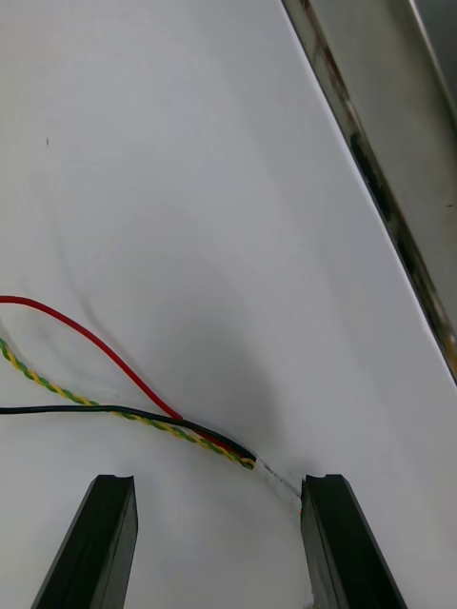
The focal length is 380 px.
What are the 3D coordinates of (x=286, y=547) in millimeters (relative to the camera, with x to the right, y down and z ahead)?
(23, 85, 130)

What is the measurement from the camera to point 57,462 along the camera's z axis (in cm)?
12.5

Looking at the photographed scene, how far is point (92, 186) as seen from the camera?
11.0 centimetres

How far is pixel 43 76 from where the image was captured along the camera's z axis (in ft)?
0.346

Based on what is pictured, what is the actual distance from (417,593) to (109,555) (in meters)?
0.119

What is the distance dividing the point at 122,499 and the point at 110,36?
124mm

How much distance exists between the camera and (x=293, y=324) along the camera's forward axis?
0.118m

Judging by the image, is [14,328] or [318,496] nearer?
[318,496]

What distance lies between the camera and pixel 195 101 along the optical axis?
0.107m

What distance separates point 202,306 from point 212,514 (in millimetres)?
72

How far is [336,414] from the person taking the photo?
0.122 m

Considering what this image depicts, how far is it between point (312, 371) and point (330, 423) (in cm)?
1.9

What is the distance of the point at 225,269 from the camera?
11.5 cm

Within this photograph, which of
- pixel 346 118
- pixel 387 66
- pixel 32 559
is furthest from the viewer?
pixel 32 559

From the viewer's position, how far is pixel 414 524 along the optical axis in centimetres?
12.9

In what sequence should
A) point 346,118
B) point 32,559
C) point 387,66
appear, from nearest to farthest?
point 387,66 < point 346,118 < point 32,559

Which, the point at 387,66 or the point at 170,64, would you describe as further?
the point at 170,64

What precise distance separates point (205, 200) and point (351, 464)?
0.324ft

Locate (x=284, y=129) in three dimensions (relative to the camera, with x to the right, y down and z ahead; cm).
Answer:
(1.8, -5.0, 10.8)

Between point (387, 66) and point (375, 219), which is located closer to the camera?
point (387, 66)

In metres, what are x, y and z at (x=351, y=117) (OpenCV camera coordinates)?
(0.037, -0.052, 0.104)

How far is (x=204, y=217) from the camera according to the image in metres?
0.112

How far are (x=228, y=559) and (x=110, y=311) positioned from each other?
0.315 feet
